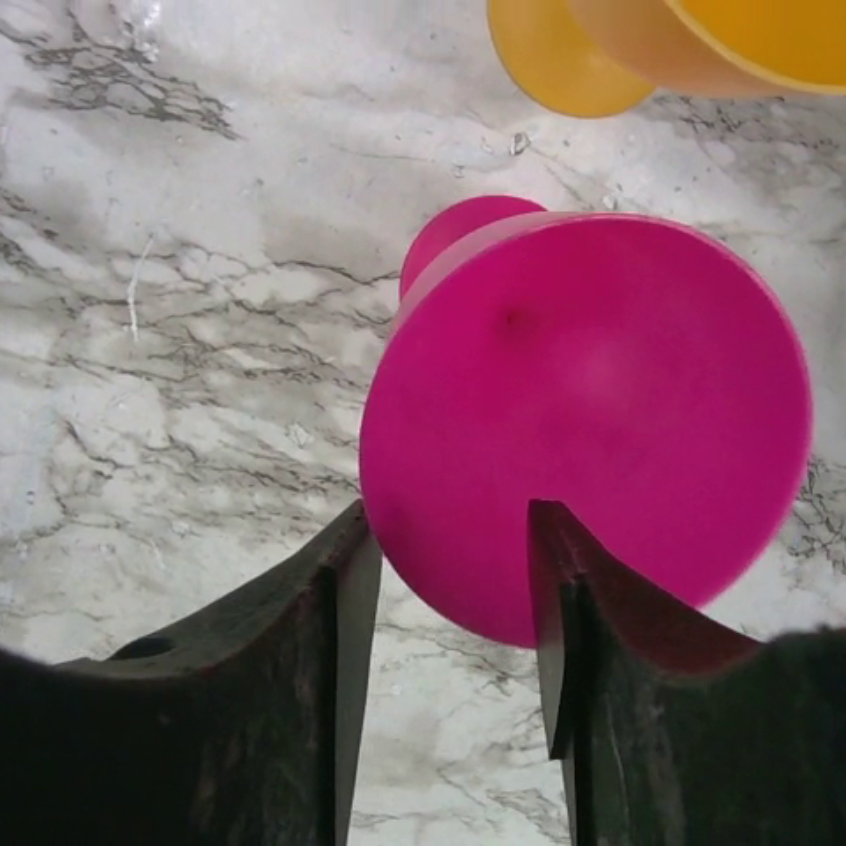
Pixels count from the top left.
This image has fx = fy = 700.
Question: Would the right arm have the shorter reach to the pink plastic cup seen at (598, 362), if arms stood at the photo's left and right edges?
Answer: Yes.

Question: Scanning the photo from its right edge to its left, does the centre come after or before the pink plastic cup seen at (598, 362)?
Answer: After.

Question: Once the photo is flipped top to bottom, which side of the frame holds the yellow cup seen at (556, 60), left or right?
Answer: Right.

